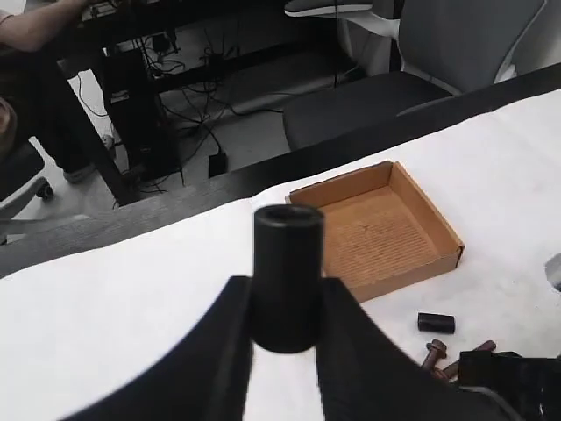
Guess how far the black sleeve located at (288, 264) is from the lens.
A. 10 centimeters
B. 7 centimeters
A
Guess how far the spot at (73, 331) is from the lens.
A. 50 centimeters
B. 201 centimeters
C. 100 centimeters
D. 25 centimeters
A
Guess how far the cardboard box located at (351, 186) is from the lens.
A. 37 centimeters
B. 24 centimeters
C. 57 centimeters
C
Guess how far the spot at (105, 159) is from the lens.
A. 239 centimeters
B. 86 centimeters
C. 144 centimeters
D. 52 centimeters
C
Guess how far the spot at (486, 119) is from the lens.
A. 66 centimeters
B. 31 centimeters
A
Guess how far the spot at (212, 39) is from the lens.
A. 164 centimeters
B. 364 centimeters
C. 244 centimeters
C
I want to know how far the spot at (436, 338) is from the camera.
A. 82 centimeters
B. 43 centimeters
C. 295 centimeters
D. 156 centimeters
B
